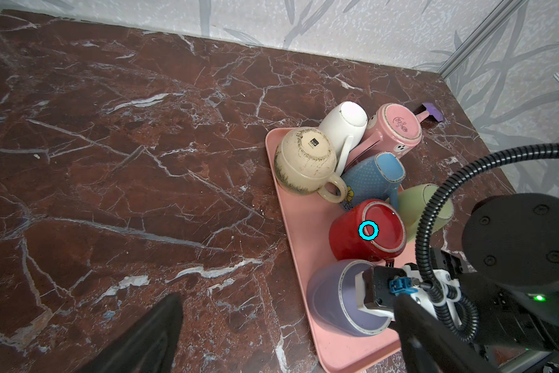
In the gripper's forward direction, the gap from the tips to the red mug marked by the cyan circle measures 16.9cm.
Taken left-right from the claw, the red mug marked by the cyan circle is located 10.9cm right.
